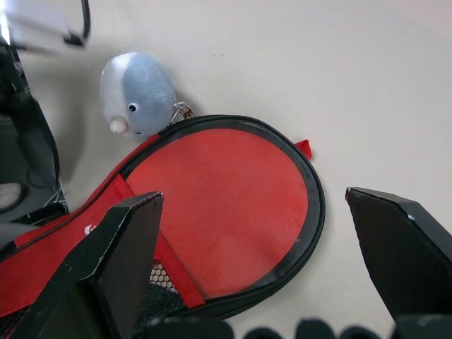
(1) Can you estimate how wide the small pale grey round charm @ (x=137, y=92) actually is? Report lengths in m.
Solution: Roughly 0.069 m.
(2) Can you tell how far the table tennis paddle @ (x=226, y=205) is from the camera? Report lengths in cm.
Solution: 23.5 cm from the camera.
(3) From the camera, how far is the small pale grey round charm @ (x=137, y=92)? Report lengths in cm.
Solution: Around 23.5 cm.
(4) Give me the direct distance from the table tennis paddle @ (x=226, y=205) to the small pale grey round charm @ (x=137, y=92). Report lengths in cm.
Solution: Roughly 12.2 cm in a straight line.
